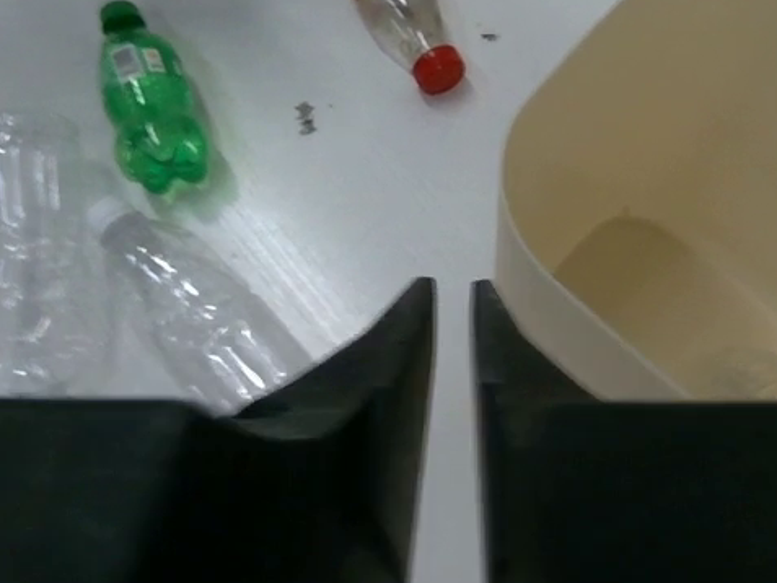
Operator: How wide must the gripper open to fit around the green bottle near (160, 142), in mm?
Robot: 58 millimeters
